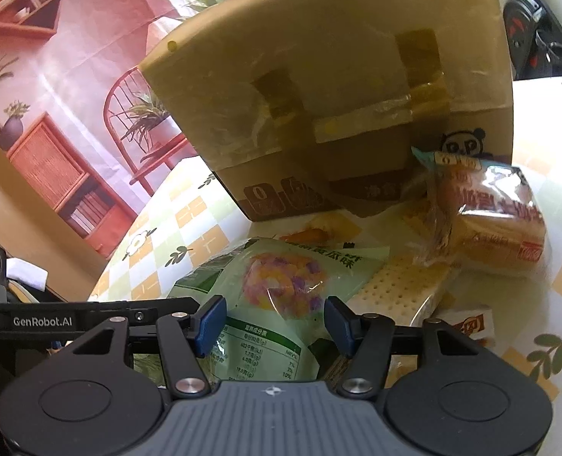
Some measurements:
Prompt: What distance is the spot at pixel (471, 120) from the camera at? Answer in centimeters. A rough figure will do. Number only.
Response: 17

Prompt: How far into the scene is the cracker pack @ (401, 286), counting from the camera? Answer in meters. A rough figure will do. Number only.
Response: 0.17

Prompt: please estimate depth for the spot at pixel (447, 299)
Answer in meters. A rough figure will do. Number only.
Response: 0.17

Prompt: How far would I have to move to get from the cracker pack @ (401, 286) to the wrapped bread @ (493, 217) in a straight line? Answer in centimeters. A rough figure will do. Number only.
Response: 8

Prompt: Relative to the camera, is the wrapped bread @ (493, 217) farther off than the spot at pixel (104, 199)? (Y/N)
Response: N

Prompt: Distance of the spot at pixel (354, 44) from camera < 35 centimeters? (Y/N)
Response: Y

